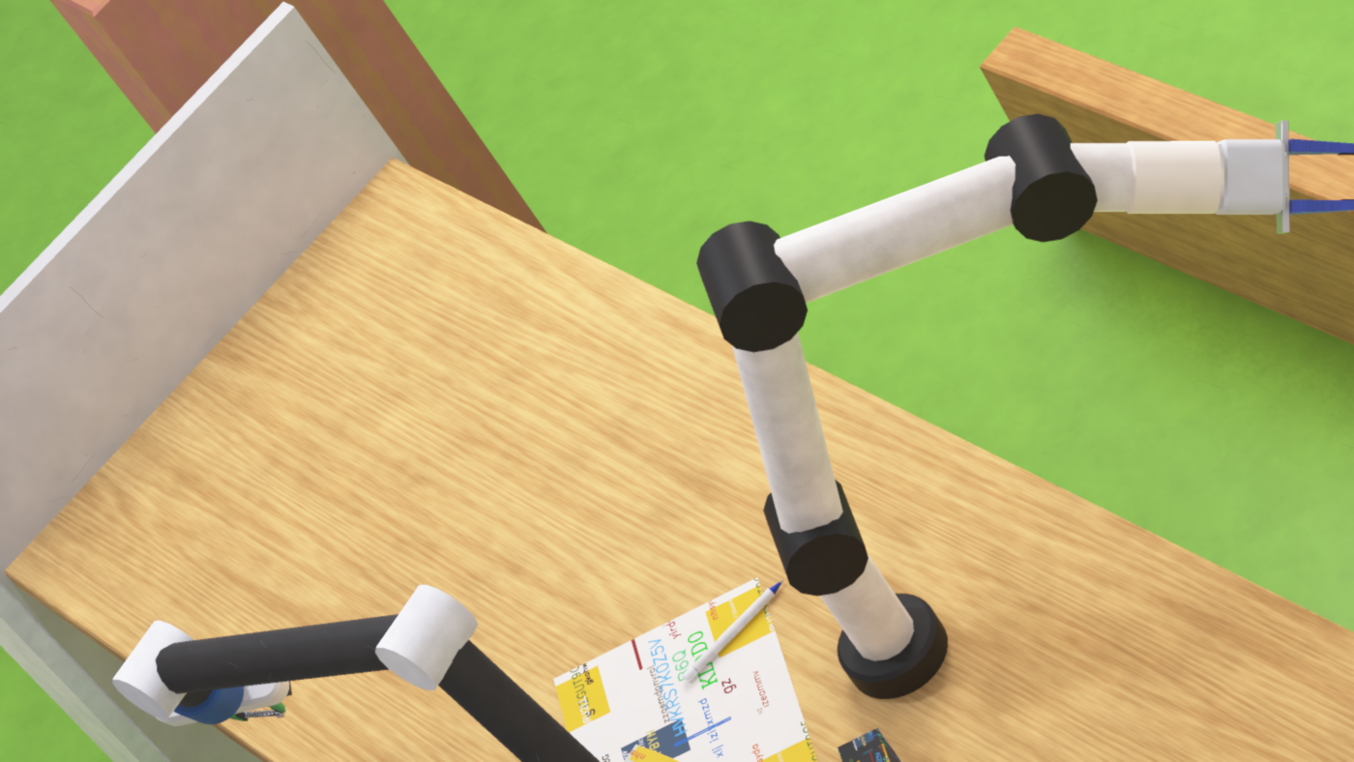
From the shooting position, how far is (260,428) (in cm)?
391.5

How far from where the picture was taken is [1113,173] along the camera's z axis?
10.012 ft

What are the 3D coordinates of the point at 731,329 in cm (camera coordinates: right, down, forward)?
(4.3, -4.1, 298.9)

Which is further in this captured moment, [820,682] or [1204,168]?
[820,682]

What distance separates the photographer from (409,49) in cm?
438.4

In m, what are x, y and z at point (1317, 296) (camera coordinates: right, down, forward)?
(0.775, -0.102, 4.576)

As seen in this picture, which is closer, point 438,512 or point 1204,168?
point 1204,168

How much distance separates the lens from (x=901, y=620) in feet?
10.795

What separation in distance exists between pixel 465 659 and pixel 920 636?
1.619 ft

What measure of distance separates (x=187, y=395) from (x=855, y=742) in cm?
116.6

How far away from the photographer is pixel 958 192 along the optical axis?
303.4cm

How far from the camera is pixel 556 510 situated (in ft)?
11.972

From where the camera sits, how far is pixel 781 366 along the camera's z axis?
304.5 cm

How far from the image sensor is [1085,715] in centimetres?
321.4

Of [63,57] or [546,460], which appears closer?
[546,460]

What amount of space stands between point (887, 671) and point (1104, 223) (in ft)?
5.518

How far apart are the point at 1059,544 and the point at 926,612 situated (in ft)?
0.447

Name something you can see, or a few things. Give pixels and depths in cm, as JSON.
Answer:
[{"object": "pen", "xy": [731, 631], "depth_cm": 343.8}]
